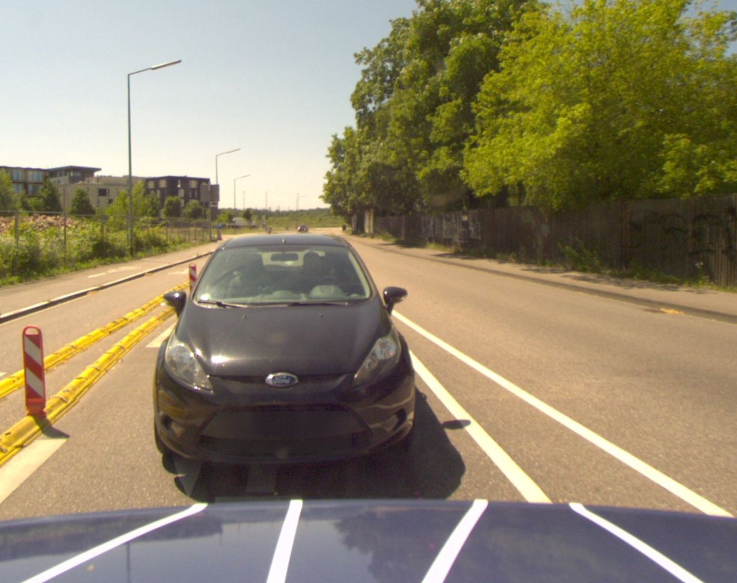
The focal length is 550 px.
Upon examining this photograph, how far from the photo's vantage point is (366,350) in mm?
3576

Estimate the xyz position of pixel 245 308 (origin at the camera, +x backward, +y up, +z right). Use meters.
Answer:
(-5.13, -0.16, -1.20)

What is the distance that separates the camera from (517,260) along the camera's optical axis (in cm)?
2128

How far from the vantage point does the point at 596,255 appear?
54.7 ft

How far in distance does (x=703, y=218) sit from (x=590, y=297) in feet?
10.2

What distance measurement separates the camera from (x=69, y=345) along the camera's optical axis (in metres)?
7.53

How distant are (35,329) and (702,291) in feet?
44.3

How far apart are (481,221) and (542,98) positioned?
10252 millimetres

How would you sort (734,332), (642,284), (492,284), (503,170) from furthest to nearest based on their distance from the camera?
(503,170), (492,284), (642,284), (734,332)

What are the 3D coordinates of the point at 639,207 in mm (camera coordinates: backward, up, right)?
(-15257, 2293, 6958)

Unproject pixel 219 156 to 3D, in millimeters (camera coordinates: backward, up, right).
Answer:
(-50392, 13101, -14745)

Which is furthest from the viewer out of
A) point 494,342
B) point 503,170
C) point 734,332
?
point 503,170

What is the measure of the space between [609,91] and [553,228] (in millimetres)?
5567

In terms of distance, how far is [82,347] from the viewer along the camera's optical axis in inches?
282

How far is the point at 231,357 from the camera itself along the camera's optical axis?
335cm

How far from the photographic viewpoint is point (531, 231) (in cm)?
2083

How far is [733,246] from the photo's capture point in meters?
12.7

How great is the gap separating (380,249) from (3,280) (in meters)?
22.7

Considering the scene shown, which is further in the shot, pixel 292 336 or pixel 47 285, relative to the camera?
pixel 47 285

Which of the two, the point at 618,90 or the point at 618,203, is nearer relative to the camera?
the point at 618,90

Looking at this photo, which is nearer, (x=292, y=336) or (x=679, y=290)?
(x=292, y=336)

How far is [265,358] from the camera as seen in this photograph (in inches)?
125

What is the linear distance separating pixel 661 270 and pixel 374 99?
79.6ft
